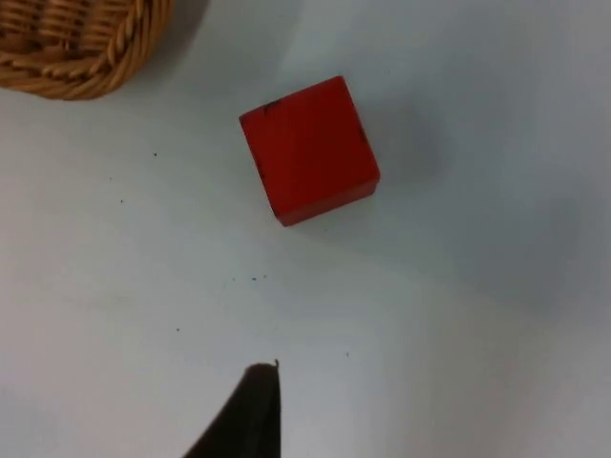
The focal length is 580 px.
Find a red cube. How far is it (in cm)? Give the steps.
Position in the image: (309, 150)
Endpoints: (257, 172), (364, 131)
Apparent span = sqrt((364 - 257)^2 + (172 - 131)^2) = 115 px
True span ≈ 4.9 cm
Depth = focal length * true span / apparent span = 580 * 4.9 / 115 = 24.7 cm
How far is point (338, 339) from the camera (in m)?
0.290
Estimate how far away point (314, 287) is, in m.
0.293
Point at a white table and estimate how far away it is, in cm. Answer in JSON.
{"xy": [458, 315], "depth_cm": 28.8}
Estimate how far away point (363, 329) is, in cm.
29.0
